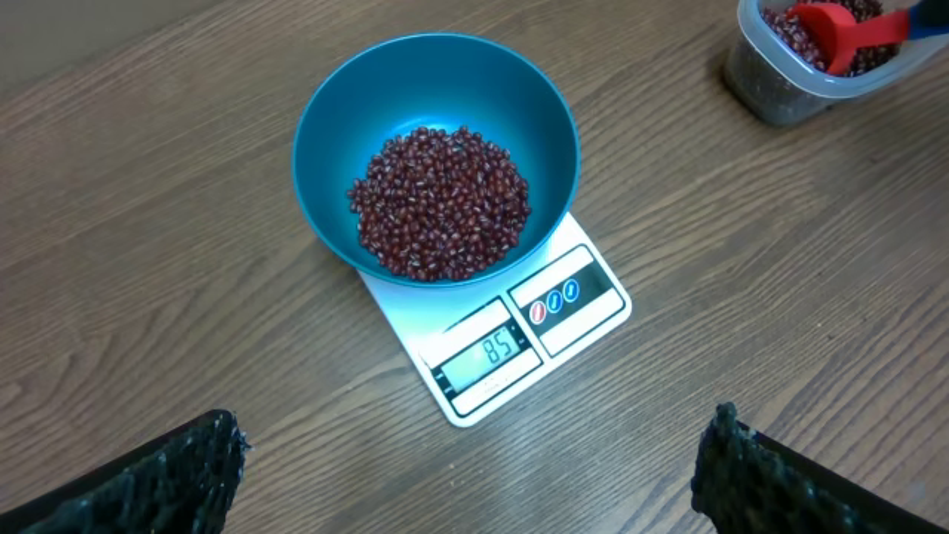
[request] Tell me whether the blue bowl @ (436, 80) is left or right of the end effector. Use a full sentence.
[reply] Measured against the claw, the blue bowl @ (436, 80) lies left.
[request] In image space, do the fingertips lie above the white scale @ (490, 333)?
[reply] No.
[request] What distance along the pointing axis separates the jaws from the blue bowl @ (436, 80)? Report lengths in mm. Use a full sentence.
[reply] Depth-wise, along the approach, the blue bowl @ (436, 80) lies in front of the fingers by 287 millimeters.
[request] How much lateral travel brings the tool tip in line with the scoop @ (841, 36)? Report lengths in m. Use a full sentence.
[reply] Relative to the jaws, the side-to-side position of the scoop @ (841, 36) is 0.272 meters to the right.
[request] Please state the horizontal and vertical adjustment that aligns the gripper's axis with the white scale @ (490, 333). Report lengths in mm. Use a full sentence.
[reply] To center the white scale @ (490, 333) on the tool axis, the gripper moves 9 millimeters to the right and 113 millimeters down.
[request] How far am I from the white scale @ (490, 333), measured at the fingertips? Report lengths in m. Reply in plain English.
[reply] Straight-line range from the fingertips to the white scale @ (490, 333): 0.236 meters.
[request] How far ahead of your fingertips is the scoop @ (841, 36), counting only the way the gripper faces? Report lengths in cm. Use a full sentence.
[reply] Depth-wise, along the approach, the scoop @ (841, 36) lies in front of the fingers by 32.8 centimeters.
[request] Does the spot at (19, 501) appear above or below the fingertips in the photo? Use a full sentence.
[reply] In the photo, the spot at (19, 501) is below the fingertips.
